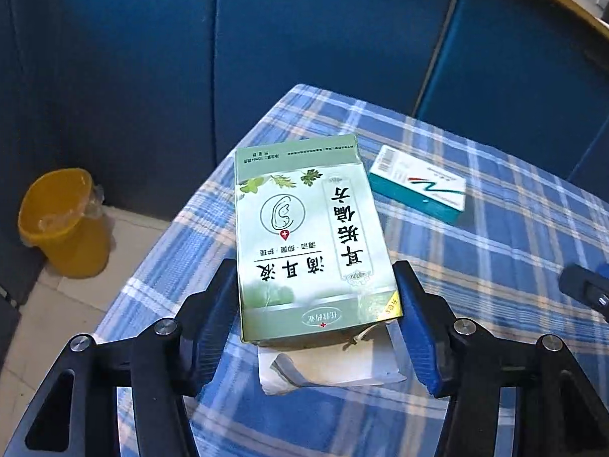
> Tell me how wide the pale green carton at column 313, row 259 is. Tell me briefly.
Approximately 55 mm.
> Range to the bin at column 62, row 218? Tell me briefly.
Maybe 513 mm.
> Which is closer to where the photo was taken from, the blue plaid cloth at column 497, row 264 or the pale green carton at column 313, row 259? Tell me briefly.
That would be the pale green carton.
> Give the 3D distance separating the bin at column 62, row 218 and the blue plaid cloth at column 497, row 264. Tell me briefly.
Just about 780 mm.
